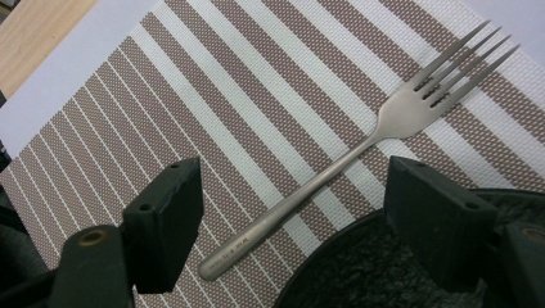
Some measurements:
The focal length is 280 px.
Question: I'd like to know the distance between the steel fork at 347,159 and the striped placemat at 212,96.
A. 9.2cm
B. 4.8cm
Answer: A.

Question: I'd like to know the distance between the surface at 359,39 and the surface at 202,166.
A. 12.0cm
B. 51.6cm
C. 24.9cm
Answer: A.

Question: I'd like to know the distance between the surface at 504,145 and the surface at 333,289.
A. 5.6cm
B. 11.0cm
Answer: B.

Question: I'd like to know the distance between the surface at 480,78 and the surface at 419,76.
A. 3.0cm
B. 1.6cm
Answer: A.

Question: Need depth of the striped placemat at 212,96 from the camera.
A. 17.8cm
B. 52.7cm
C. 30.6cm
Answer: A.

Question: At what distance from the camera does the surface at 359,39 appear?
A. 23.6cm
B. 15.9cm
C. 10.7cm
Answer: B.

